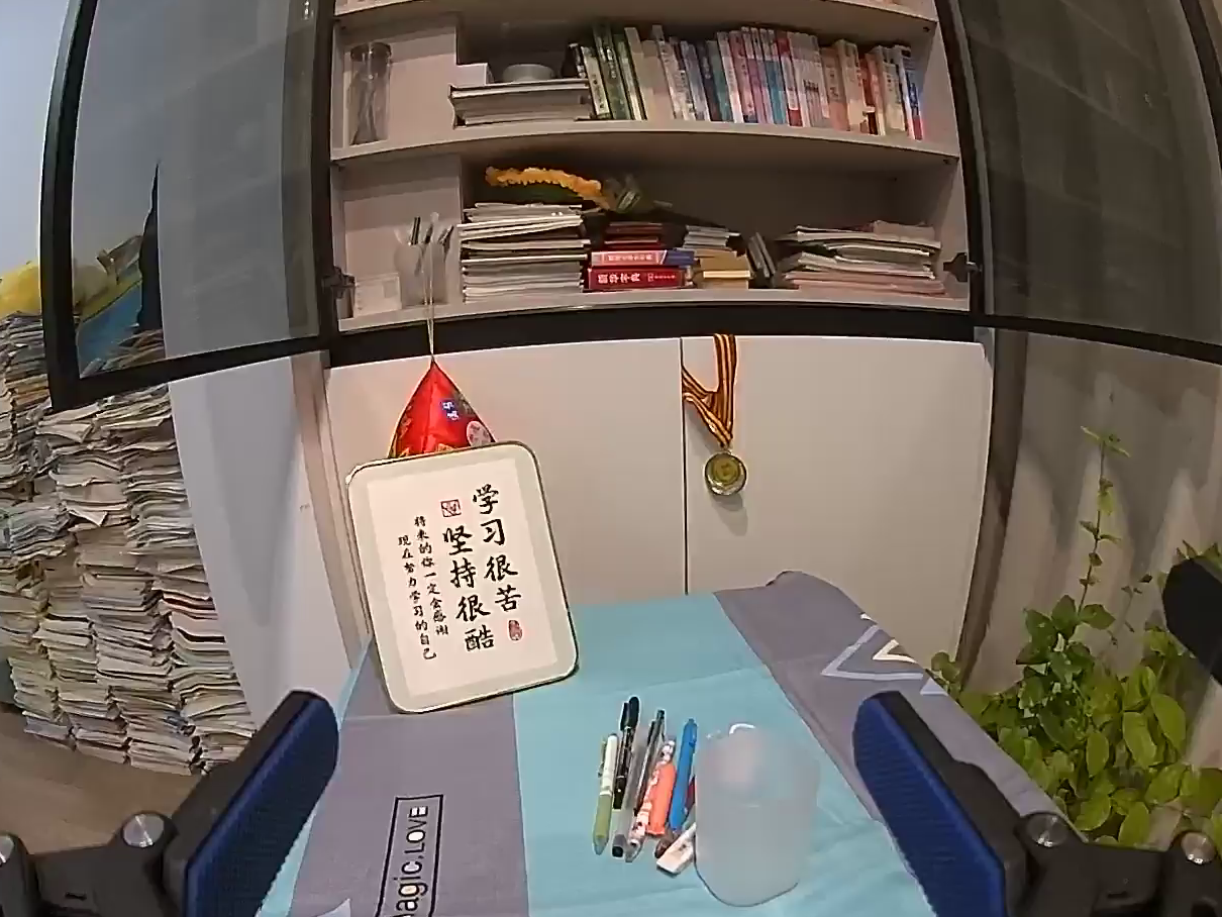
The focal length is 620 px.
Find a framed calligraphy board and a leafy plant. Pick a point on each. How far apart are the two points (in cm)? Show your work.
Framed calligraphy board: at (465, 579), depth ~ 58.0 cm
Leafy plant: at (1106, 720), depth ~ 57.1 cm
Difference across the image ~ 80.5 cm
Depth difference = 58.0 - 57.1 = 0.9 cm
Straight-line distance = sqrt(difference across the image**2 + depth difference**2) = sqrt(80.5**2 + 0.9**2) = 80.5 cm
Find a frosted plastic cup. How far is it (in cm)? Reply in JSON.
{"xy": [757, 816], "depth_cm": 30.5}
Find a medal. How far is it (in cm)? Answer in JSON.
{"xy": [727, 471], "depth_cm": 88.1}
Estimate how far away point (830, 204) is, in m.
1.029
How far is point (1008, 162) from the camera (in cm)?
71.0
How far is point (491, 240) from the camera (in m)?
0.835
